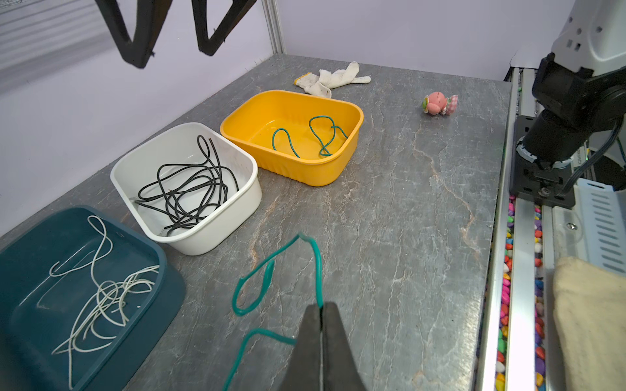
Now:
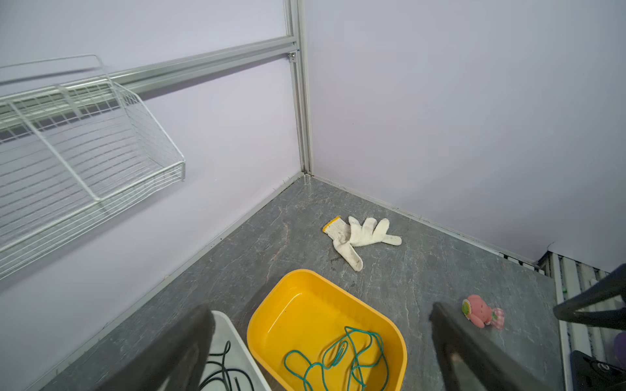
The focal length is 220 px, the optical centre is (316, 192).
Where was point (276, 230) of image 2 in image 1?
[249, 91]
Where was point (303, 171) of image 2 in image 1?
[275, 53]
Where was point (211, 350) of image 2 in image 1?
[193, 162]
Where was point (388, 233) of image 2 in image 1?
[358, 76]
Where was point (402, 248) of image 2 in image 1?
[371, 84]
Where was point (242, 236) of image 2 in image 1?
[216, 99]
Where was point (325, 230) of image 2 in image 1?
[296, 82]
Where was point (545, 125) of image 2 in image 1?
out of view
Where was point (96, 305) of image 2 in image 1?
[80, 145]
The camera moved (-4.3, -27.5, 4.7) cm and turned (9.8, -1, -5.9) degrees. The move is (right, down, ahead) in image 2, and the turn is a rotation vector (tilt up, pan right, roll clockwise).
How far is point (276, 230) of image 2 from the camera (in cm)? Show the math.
In image 1: (249, 91)
Lens distortion: small, but non-square pixels can throw off triangulation
Depth by eye: about 61.8 cm
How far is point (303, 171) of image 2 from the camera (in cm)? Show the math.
In image 1: (275, 53)
Lens distortion: small, but non-square pixels can throw off triangulation
Depth by eye: about 86.4 cm
